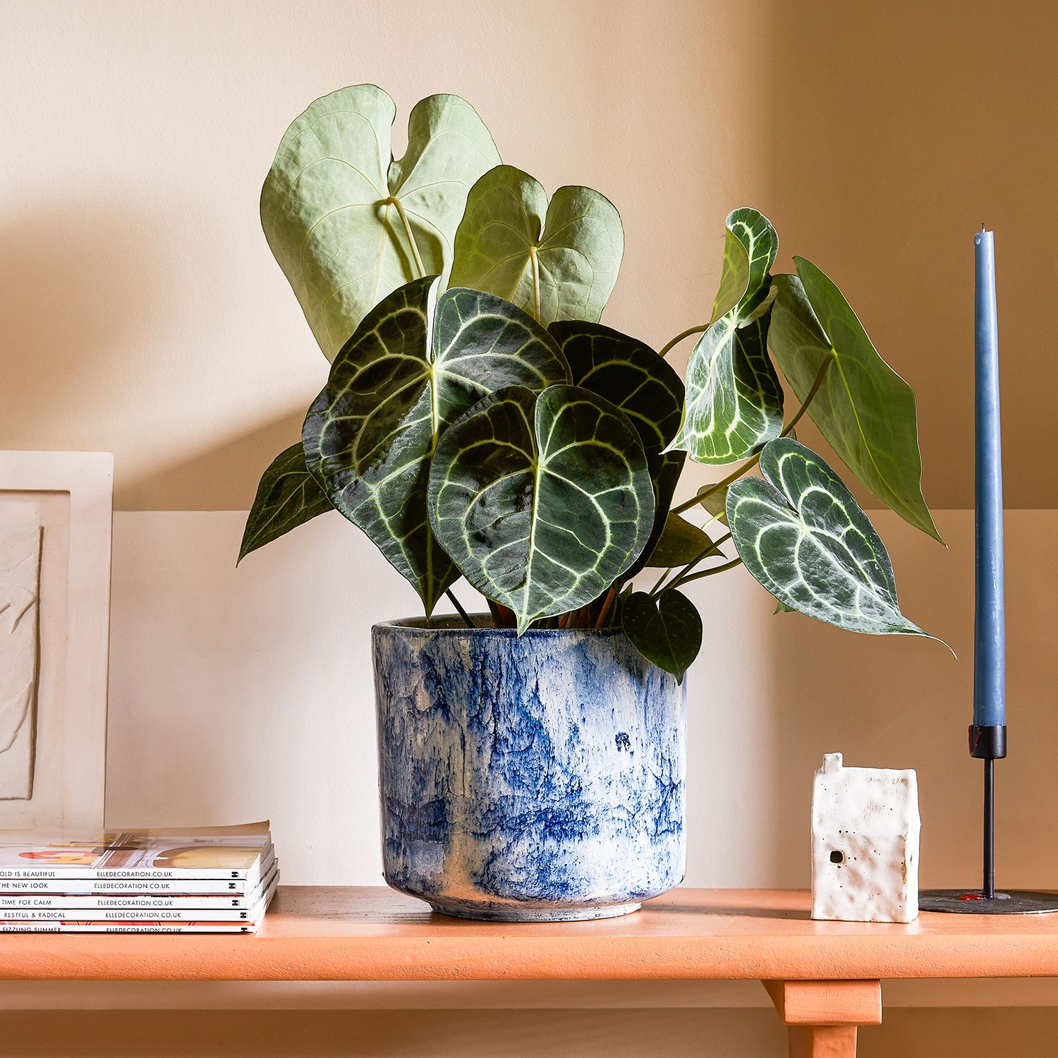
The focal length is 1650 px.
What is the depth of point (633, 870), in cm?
94.7
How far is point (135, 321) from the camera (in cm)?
117.9
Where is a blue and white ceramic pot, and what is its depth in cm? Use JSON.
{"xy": [527, 771], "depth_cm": 93.2}
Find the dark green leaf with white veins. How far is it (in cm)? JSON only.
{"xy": [414, 410], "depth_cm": 89.2}
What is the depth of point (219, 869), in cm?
95.7
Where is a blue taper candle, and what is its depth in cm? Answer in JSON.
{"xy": [986, 499], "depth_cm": 99.7}
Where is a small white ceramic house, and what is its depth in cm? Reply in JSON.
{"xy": [865, 842], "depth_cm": 95.8}
